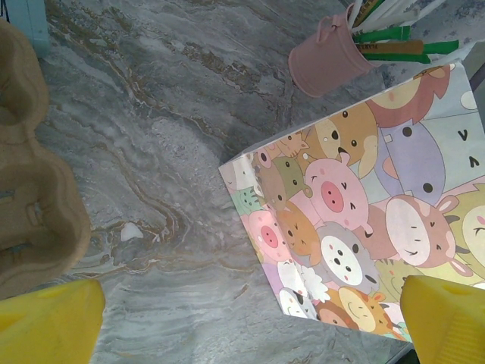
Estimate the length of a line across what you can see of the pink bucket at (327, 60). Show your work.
True size: about 8.7 cm
Opposite edges: (317, 31), (343, 83)
Size in the image = sqrt((343 - 317)^2 + (83 - 31)^2) = 58 px
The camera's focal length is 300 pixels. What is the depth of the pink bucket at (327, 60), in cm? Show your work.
Depth = focal length * true size / size in the image = 300 * 8.7 / 58 = 45.0 cm
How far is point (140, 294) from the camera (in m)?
0.292
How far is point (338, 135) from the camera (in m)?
0.222
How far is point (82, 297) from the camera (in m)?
0.084
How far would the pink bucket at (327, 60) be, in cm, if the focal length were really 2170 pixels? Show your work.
Depth = focal length * true size / size in the image = 2170 * 8.7 / 58 = 325.5 cm
